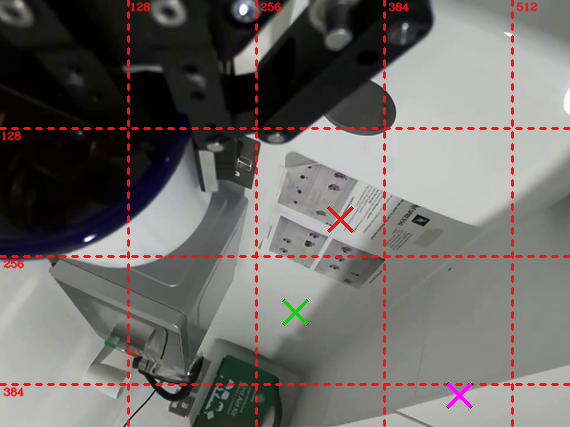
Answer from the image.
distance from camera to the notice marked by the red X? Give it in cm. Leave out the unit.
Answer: 80.1
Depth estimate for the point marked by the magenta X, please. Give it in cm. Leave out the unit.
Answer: 53.7
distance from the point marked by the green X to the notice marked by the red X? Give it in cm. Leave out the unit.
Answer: 56.1
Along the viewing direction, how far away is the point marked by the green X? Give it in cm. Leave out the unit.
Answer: 126.8
